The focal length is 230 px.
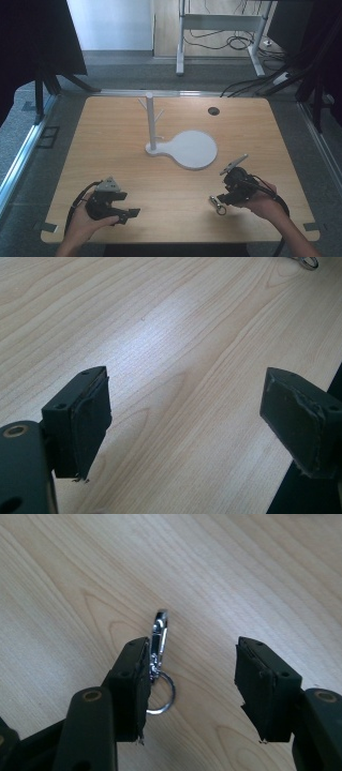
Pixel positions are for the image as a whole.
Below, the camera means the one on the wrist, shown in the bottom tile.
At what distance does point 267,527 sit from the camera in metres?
0.160

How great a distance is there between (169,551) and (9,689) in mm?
146

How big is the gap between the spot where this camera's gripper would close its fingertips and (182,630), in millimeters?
47

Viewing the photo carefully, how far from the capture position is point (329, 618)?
153 mm

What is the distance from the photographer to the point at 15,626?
0.163 metres

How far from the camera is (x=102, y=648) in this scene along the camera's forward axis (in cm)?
15.9

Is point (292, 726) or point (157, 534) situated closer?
point (292, 726)

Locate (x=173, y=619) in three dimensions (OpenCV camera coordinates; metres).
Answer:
(0.002, -0.016, 0.158)

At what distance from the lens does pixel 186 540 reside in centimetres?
16.2

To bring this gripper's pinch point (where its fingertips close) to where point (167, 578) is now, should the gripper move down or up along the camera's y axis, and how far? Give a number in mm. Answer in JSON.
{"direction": "up", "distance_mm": 50}

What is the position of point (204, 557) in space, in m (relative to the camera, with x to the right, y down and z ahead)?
(0.023, -0.059, 0.160)

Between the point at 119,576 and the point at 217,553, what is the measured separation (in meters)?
0.070

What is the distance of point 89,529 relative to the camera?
0.545 ft

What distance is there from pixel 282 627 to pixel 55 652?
6.08 inches

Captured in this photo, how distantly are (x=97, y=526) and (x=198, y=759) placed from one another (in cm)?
17.4

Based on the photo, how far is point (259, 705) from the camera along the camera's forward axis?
3.15 inches

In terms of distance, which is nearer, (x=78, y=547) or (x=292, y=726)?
(x=292, y=726)

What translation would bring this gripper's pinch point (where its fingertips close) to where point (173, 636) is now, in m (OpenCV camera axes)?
(-0.008, -0.010, 0.045)

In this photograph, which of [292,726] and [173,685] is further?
[173,685]

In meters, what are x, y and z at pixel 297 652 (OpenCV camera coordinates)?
(0.084, 0.007, 0.152)

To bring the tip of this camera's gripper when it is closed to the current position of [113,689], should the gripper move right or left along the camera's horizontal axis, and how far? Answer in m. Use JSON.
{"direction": "left", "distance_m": 0.028}

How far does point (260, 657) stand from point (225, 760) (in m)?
0.097

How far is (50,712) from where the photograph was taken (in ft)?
0.515

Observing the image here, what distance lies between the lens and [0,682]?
160 mm

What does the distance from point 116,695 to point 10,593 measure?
0.469 feet
